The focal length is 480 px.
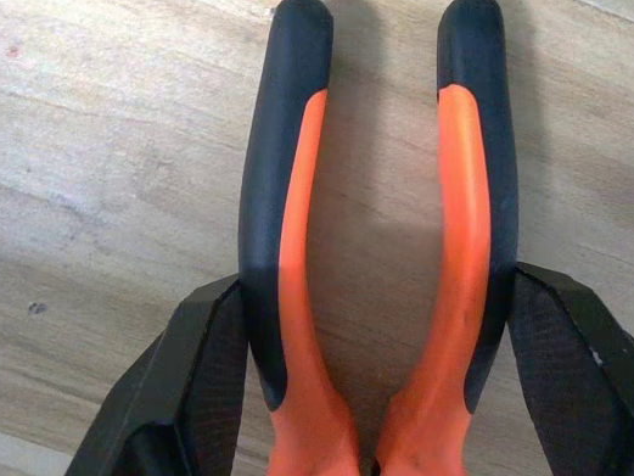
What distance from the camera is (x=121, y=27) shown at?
0.344 feet

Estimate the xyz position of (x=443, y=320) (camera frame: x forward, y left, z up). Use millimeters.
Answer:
(93, -25, -16)

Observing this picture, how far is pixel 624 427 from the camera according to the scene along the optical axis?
0.061 m

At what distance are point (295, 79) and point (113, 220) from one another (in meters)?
0.052

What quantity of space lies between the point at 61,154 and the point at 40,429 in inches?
2.59

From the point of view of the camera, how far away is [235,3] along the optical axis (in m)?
0.105

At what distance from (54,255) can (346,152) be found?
0.229 feet

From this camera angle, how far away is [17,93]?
0.348 ft

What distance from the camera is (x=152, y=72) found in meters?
0.106

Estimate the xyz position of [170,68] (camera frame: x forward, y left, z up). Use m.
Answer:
(0.106, 0.032, 0.037)

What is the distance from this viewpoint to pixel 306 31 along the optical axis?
0.092 metres

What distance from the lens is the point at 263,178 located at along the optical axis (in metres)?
0.090

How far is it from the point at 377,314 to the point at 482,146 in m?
0.043

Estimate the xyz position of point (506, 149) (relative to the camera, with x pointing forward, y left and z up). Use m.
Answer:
(0.091, -0.037, 0.017)

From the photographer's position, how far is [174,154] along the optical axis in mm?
107

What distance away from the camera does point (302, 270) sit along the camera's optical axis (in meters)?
0.091

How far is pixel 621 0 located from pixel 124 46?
11.1cm

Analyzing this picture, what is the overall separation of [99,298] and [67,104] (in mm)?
44
